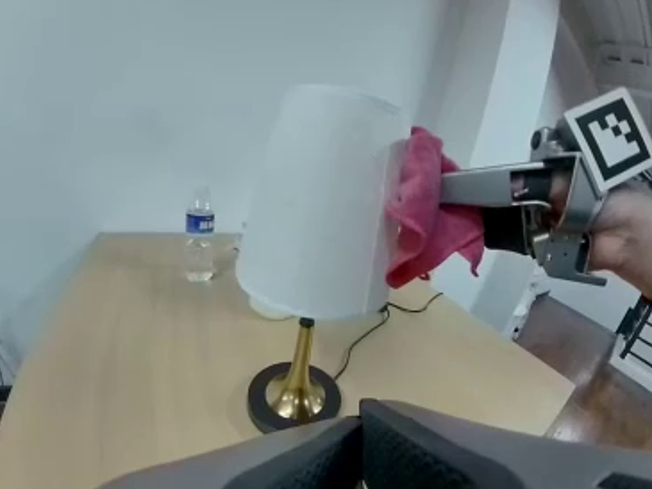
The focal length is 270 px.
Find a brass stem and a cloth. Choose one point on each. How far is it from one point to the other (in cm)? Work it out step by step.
Brass stem: pixel (304, 368), depth ≈ 32.4 cm
Cloth: pixel (426, 220), depth ≈ 21.8 cm
Difference in the image plane ≈ 20.7 cm
Depth difference = 32.4 - 21.8 = 10.6 cm
Distance = √(difference in the image plane² + depth difference²) = √(20.7² + 10.6²) = 23.3 cm
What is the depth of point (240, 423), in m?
0.30
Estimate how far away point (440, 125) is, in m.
1.20
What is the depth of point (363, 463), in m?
0.10
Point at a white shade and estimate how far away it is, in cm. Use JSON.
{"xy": [315, 227], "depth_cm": 19.4}
